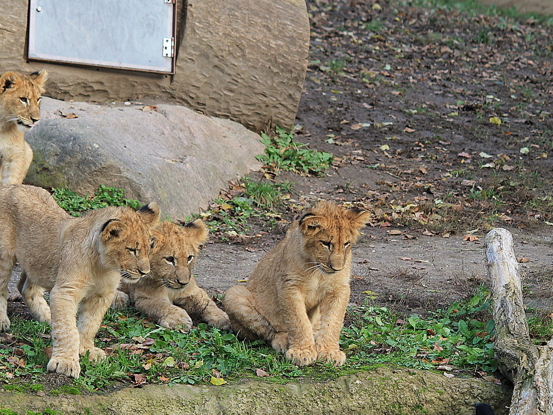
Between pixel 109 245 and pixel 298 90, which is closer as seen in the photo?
pixel 109 245

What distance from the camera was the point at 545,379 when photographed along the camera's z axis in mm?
10737

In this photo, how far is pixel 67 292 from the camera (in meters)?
10.9

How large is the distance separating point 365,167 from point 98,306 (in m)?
12.8

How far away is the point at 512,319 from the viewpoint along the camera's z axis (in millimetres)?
12032

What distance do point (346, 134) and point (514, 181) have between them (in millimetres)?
4115

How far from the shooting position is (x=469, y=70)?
3310 cm

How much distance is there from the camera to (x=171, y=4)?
74.1 feet

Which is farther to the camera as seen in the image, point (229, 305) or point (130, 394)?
point (229, 305)

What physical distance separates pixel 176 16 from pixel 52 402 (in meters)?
13.2

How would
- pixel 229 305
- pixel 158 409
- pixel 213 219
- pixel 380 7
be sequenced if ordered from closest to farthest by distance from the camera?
1. pixel 158 409
2. pixel 229 305
3. pixel 213 219
4. pixel 380 7

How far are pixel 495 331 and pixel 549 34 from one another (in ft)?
89.2

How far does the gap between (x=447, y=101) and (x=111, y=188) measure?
1204 cm

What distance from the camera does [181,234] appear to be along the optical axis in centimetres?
1274

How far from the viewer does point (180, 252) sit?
1238cm

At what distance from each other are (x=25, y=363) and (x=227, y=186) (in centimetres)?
1043

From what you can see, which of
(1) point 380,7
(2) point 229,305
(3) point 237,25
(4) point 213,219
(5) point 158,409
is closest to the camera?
(5) point 158,409

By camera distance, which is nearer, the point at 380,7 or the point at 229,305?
the point at 229,305

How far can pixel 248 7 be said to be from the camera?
23.2m

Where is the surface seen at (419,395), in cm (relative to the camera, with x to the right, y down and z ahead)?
(97, 127, 1111)

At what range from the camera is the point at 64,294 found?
35.7 feet

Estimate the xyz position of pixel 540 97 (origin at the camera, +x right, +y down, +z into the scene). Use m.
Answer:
(4.92, -2.05, 30.83)

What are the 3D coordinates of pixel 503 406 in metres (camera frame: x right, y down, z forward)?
(1.54, 1.35, 11.21)
